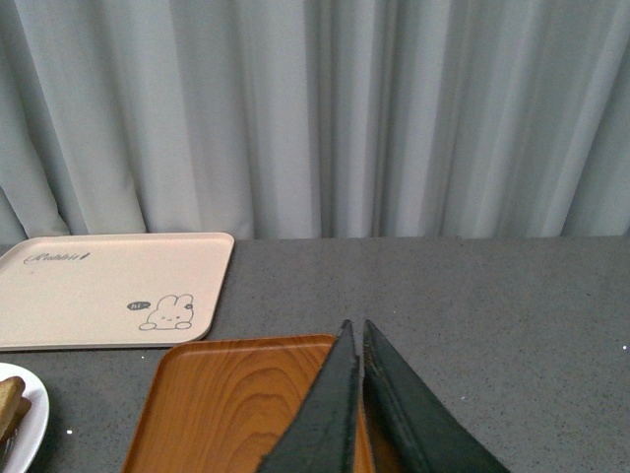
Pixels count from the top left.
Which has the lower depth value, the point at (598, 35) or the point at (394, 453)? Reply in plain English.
The point at (394, 453) is nearer the lens.

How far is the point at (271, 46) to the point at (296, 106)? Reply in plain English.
That's roughly 9.1 cm.

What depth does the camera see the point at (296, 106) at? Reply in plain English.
60.4 cm from the camera.

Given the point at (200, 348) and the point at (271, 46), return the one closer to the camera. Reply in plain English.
That's the point at (200, 348).

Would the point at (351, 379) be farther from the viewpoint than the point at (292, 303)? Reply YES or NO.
NO

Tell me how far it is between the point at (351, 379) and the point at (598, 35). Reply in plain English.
Around 71.5 cm, point to point.

